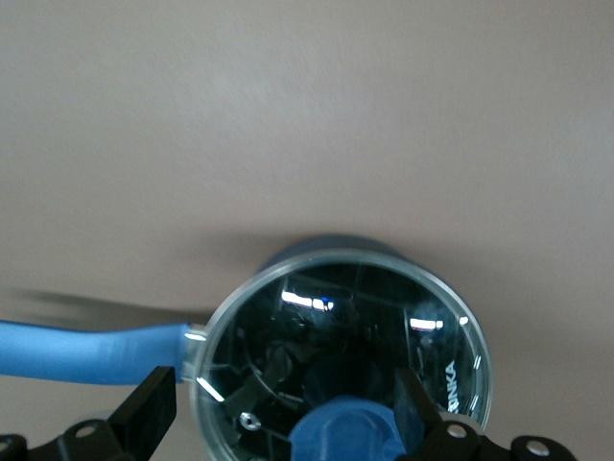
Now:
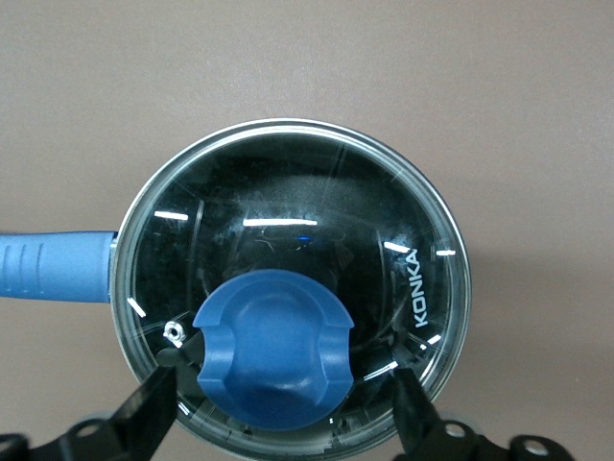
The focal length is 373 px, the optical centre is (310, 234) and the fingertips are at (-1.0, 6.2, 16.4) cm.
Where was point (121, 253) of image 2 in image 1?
[205, 354]
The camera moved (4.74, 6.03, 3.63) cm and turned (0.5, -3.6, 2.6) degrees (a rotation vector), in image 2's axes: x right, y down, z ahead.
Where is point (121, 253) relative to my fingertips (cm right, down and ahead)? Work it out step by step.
Match in image 1: (205, 354)
Lens distortion: small
With the camera's turn undone = (205, 354) rotated by (-0.5, 3.6, -2.6) degrees = (235, 360)
Parallax in x = 235 − 121 = 114 px
Pixels from centre = 235 − 310 = -75 px
Depth = (focal length × move right − pixels from centre × move ahead) ÷ parallax = (373 × 4.74 − (-75) × 3.63) ÷ 114 = (1768.02 − (-272.25)) ÷ 114 = 2040.27 ÷ 114 = 17.9 cm
Right of the camera = (x − centre x) × depth ÷ focal length = (121 − 310) × 17.9 ÷ 373 = -9.1 cm
Down from the camera = (y − centre y) × depth ÷ focal length = (253 − 234) × 17.9 ÷ 373 = 0.9 cm
From the fingertips = (right, down, depth) − fingertips = (-9.1, 0.9, 17.9) − (-1.0, 6.2, 16.4) = (-8.1, -5.3, 1.5) cm
Would the fingertips close on that exact spot? no
